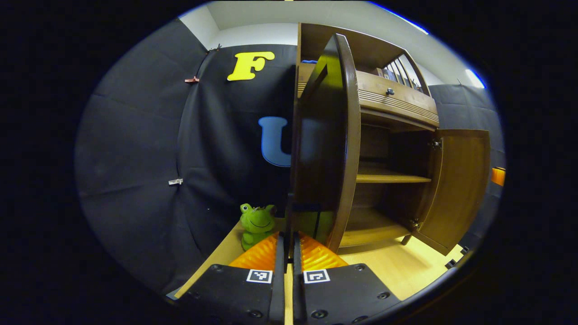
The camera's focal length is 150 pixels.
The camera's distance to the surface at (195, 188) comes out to 74 cm.
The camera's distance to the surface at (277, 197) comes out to 83 cm.
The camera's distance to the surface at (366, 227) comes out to 53 cm.
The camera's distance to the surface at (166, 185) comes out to 55 cm.
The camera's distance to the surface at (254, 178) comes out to 81 cm.
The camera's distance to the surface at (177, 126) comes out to 61 cm.
